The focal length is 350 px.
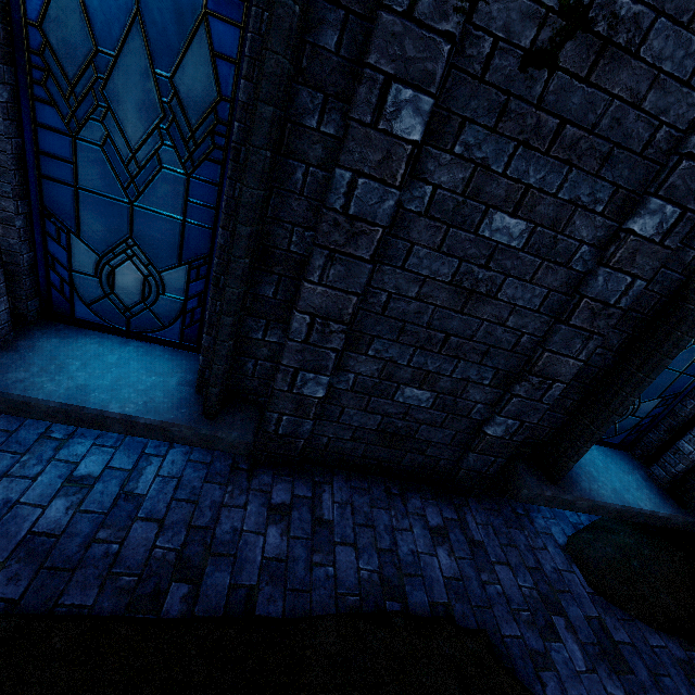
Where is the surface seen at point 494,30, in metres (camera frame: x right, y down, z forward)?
(0.77, -1.66, 1.82)

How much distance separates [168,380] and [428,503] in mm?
2696

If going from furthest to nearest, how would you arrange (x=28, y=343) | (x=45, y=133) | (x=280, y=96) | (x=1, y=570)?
1. (x=28, y=343)
2. (x=45, y=133)
3. (x=1, y=570)
4. (x=280, y=96)

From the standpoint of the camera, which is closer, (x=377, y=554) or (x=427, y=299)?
(x=427, y=299)

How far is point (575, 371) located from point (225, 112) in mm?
3303

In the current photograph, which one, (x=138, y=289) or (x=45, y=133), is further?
(x=138, y=289)

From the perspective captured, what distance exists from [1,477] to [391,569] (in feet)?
9.64

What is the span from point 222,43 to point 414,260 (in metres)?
1.75

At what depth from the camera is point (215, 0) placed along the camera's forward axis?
1980mm

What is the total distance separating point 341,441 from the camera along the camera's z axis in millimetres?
3281

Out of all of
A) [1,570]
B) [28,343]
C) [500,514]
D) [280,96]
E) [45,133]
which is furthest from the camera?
[500,514]

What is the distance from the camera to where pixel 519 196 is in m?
2.26

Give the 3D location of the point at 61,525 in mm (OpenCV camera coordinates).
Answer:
(-1909, 1185, 2318)

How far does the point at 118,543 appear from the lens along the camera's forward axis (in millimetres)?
2336

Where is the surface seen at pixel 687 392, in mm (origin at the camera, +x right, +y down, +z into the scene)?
(3737, 495, 3814)

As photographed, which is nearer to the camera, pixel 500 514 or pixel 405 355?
pixel 405 355

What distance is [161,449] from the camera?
3.03 meters

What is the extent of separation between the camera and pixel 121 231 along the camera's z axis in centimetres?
258

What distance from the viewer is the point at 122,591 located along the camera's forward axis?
213 cm

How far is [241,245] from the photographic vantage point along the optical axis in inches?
79.8

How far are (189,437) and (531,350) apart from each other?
281cm

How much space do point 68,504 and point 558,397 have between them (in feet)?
13.2

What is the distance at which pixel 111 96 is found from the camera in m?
2.17
